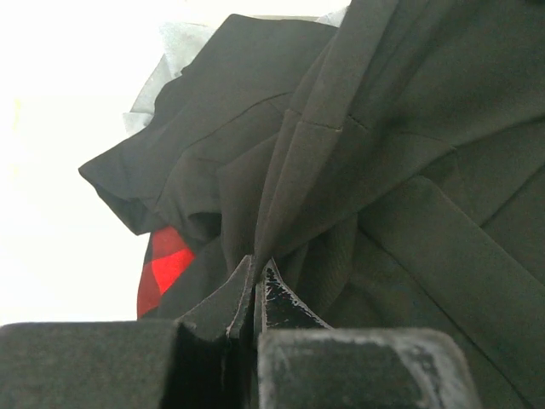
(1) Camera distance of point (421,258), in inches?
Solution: It's 6.7 in away.
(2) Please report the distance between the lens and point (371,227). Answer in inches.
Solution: Close to 7.2 in.
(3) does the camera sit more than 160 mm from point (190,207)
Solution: yes
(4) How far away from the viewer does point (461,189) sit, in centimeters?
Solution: It's roughly 17.8 cm from the lens.
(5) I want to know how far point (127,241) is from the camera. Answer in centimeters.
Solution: That's 33.7 cm.
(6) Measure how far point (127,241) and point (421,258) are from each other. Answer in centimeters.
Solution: Roughly 28.2 cm.
